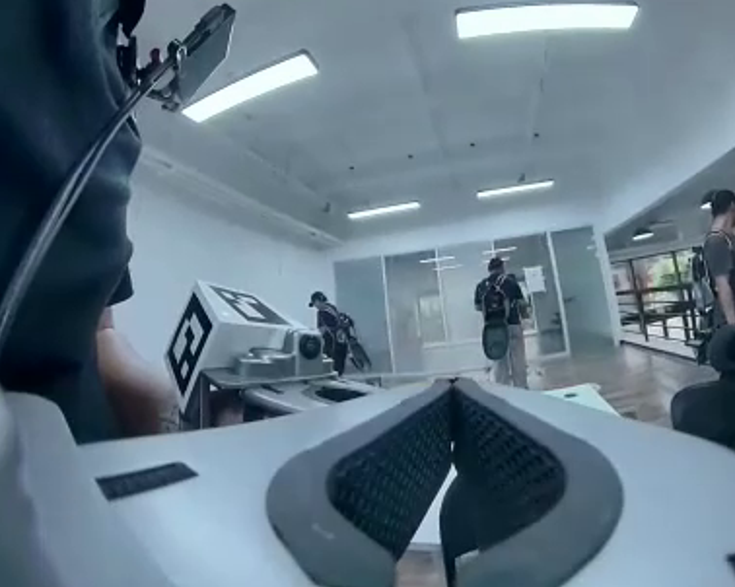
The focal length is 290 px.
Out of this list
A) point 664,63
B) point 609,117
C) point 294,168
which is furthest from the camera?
point 294,168

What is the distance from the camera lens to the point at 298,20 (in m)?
1.96

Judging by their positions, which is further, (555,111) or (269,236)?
(269,236)

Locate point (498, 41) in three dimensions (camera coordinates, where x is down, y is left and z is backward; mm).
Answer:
(-2396, -1125, -1966)

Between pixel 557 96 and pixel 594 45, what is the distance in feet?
2.82

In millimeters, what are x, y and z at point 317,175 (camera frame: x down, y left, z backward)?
(-1940, 902, -4824)

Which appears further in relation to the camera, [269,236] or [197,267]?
[269,236]

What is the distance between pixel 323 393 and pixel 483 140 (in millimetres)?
4470

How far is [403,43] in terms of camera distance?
2164 mm

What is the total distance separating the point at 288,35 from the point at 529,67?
249.1cm

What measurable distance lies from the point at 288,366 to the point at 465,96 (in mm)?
3671

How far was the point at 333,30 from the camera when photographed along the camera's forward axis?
2.06 meters

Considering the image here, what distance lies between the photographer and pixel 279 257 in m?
4.85

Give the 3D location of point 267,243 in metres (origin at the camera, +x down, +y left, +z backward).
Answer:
(-0.728, 1.572, -4.643)

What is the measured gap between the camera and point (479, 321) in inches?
196.85

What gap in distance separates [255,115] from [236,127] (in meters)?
0.39

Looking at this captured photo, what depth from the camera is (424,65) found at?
7.883 ft

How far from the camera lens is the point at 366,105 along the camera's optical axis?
10.203 ft

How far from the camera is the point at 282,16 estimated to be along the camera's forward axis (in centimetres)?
190.7

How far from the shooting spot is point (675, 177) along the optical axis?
1.94 metres

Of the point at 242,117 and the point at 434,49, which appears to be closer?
the point at 434,49

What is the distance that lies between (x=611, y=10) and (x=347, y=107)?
2918mm

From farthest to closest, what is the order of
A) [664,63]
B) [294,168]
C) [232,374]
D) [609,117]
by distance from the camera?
[294,168], [609,117], [664,63], [232,374]
